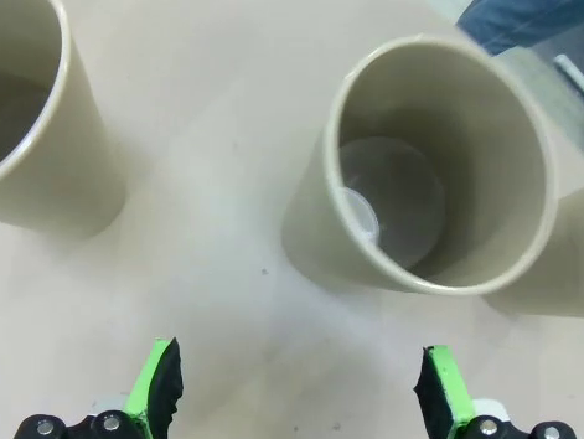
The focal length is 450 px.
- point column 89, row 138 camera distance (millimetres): 157
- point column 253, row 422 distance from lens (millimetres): 262
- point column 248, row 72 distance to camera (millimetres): 299
